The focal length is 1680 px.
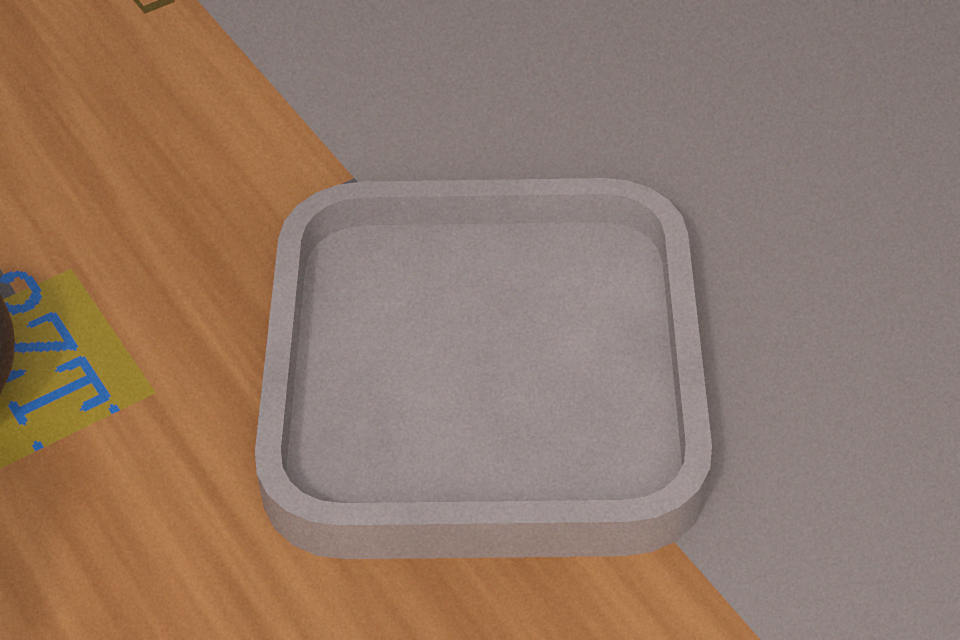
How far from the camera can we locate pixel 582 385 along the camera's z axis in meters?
0.380

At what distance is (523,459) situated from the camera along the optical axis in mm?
367

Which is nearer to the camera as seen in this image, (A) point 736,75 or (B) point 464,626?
(B) point 464,626

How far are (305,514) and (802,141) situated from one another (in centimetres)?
17.3

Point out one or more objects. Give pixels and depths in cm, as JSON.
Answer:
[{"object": "tray", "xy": [483, 372], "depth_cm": 38.3}]

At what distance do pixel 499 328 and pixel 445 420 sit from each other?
0.097ft

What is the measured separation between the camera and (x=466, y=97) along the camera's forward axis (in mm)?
450

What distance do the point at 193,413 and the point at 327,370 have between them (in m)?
0.032

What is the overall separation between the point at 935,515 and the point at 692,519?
0.172 ft

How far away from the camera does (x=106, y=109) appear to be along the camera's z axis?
0.450m

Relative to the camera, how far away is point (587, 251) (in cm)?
40.7

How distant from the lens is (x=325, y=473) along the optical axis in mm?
365

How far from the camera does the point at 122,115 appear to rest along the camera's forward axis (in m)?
0.448

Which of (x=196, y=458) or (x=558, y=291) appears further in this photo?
(x=558, y=291)

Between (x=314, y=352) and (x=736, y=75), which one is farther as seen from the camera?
(x=736, y=75)

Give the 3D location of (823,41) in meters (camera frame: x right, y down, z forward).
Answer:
(0.094, -0.077, 0.462)

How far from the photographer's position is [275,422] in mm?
363

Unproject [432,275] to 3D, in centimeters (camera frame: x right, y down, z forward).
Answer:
(-1.1, -1.1, 40.3)
